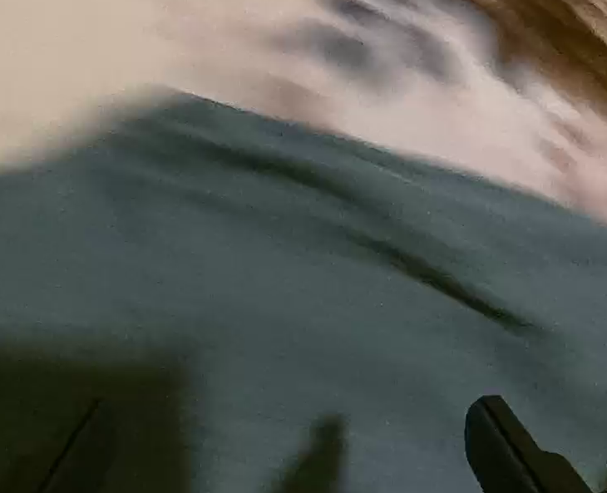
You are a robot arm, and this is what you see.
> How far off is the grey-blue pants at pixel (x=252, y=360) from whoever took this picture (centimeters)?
18.2 centimeters
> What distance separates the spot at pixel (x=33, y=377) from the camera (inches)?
6.6 inches
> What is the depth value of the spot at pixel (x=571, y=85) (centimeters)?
20.2 centimeters
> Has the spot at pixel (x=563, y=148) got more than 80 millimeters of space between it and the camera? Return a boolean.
true
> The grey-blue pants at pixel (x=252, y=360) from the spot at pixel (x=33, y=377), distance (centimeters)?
8.4 centimeters
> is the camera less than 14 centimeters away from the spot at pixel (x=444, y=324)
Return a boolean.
false
